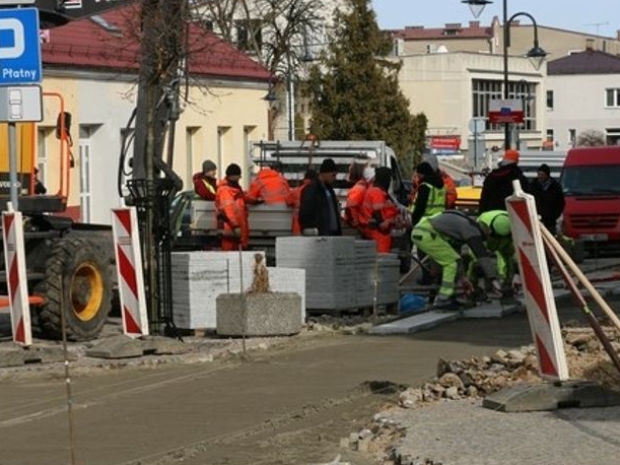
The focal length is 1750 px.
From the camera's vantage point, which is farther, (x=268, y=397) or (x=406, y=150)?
(x=406, y=150)

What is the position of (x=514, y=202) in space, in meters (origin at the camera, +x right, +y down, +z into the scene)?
(1.44, -0.21, 12.24)

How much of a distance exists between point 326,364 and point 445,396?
319 centimetres

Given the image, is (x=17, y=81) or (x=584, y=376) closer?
(x=584, y=376)

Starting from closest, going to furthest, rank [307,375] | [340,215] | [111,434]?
1. [111,434]
2. [307,375]
3. [340,215]

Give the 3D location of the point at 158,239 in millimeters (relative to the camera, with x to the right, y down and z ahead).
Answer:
(-1598, 69, 18556)

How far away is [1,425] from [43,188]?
24.9ft

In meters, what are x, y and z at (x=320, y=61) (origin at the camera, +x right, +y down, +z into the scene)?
(0.46, -7.72, 78.99)

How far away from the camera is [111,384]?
14954 millimetres

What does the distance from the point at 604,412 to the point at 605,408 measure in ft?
0.63

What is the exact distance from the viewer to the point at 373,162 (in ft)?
129

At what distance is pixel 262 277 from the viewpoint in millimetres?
18428

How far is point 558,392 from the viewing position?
11637 millimetres

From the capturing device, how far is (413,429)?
1097cm

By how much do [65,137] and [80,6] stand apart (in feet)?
5.29

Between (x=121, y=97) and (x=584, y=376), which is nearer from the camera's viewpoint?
(x=584, y=376)

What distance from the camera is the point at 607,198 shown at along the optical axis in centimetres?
3724

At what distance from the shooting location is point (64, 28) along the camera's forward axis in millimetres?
42393

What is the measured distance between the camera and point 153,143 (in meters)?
19.2

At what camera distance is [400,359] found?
16001 millimetres

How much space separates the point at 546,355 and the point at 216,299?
6825mm

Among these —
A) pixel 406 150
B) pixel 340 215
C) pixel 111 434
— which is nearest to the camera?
pixel 111 434

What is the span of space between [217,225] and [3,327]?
23.8 ft
